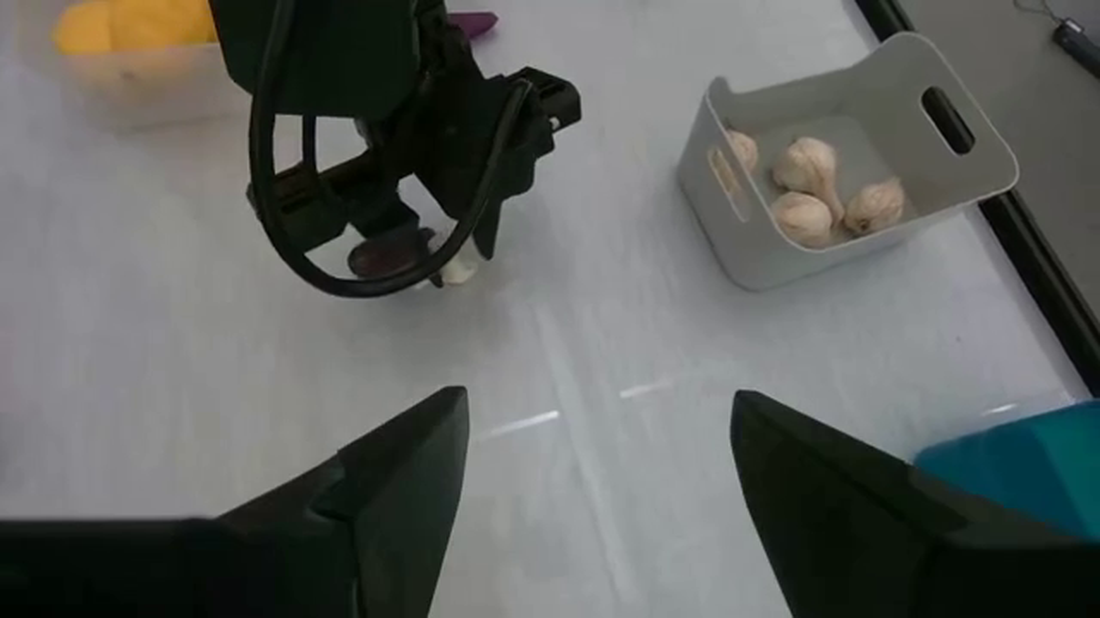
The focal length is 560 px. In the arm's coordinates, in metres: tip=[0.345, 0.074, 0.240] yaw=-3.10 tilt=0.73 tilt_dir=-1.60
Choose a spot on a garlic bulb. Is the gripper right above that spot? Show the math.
Garlic bulb: pixel (877, 205)
Where the gripper would land: (543, 490)
Offset right in the picture ~ 0.243 m
Offset up in the picture ~ 0.199 m
Picture right, in the arm's axes = (cos(yaw), sin(yaw)) = (cos(-3.10), sin(-3.10)) = (-0.999, -0.042)
Picture up, in the arm's axes = (-sin(yaw), cos(yaw)) = (0.042, -0.999)
Move = offset right * picture right + offset up * picture up = 0.243 * (-0.999, -0.042) + 0.199 * (0.042, -0.999) = (-0.234, -0.209) m
New position = tip + move = (0.345, 0.074) + (-0.234, -0.209) = (0.111, -0.135) m
Length of the move = sqrt((-0.234)**2 + (-0.209)**2) = 0.314 m
Lined up (within 0.02 m)? 0.314 >= 0.02, so no
